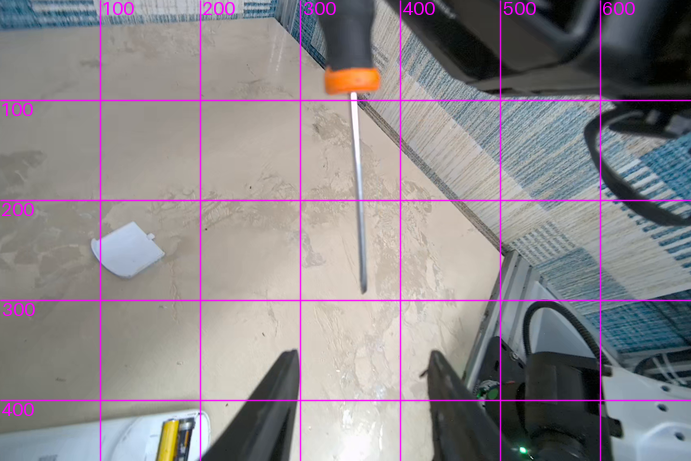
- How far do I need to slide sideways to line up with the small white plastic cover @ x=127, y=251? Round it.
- About 9 in to the left, I think.
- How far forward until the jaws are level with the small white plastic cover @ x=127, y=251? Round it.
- 7 in more.
